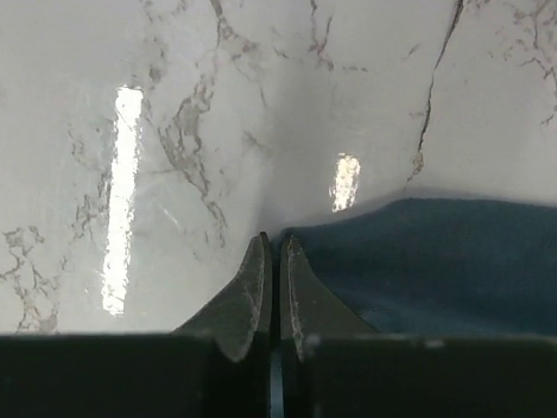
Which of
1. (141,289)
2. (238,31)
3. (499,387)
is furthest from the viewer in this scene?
(141,289)

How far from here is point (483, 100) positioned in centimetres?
14.0

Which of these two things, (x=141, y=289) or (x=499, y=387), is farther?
(x=141, y=289)

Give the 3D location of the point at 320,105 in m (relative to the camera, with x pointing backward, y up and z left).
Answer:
(-0.139, 0.032, -0.013)

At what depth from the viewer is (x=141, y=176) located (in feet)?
0.477

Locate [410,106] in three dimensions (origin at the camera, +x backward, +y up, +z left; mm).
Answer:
(-140, 32, -40)

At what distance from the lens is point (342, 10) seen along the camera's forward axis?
0.428ft

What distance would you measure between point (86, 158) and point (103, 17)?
0.139 ft

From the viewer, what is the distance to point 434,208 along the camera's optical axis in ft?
0.489

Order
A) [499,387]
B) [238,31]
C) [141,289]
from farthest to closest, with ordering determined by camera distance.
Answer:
[141,289], [238,31], [499,387]

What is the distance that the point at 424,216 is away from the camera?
0.490 feet

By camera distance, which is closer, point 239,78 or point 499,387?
point 499,387

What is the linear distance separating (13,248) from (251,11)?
0.107 meters

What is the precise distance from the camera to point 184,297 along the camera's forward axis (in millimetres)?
160

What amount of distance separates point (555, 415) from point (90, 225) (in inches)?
5.63

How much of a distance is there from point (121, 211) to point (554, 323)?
148mm

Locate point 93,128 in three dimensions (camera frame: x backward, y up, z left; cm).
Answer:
(-14.0, 2.4, 5.6)

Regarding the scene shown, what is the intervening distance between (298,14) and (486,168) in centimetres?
7.6

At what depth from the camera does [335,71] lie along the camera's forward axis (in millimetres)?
136

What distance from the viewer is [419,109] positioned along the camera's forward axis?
0.141m

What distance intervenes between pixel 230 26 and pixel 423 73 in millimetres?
59

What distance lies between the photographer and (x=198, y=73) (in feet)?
0.444
